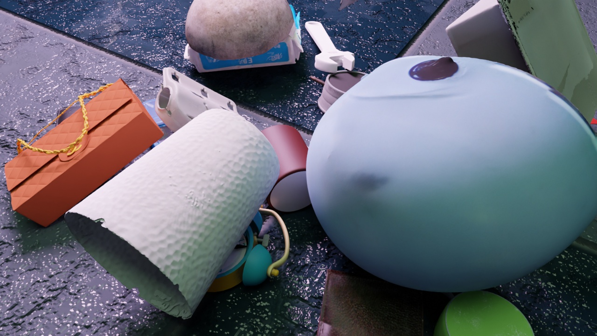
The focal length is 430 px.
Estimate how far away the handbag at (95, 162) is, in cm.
51.0
